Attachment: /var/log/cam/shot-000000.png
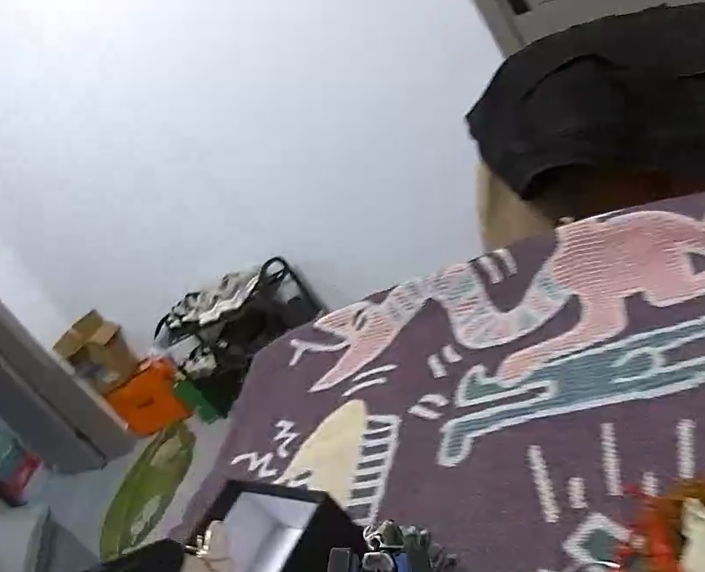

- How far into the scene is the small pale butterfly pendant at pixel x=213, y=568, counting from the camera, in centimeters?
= 24
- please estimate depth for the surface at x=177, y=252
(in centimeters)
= 214
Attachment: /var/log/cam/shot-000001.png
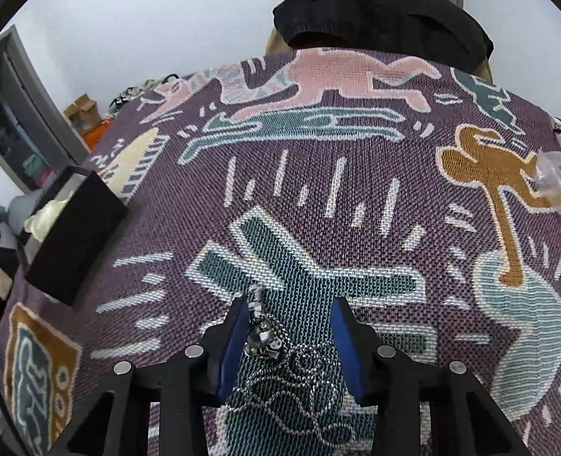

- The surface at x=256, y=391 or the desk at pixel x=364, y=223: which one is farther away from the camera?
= desk at pixel x=364, y=223
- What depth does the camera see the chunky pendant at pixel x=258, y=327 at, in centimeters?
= 12
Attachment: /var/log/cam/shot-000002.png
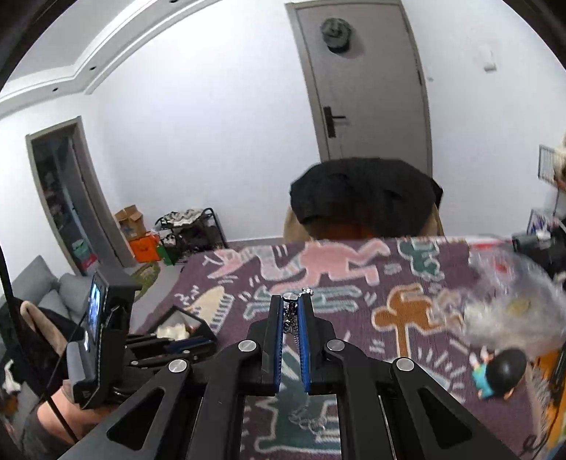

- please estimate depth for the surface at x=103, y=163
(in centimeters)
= 197
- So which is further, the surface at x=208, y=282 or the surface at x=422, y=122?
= surface at x=422, y=122
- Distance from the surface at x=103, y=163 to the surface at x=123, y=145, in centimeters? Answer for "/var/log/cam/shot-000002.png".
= 46
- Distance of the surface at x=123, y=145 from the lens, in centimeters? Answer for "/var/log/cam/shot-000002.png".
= 186
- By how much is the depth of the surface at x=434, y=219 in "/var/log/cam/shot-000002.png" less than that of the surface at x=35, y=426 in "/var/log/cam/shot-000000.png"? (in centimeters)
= 211
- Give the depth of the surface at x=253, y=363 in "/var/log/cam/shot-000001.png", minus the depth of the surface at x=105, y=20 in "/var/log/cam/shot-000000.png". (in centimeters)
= -152
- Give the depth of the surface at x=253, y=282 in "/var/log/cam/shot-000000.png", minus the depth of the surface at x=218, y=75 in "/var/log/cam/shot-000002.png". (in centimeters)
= 51
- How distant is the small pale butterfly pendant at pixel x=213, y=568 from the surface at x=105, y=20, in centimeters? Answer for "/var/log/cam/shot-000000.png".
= 199
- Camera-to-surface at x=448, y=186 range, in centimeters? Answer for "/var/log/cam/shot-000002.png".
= 121
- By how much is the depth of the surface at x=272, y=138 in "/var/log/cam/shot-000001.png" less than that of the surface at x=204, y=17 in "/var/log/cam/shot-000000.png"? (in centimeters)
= 137
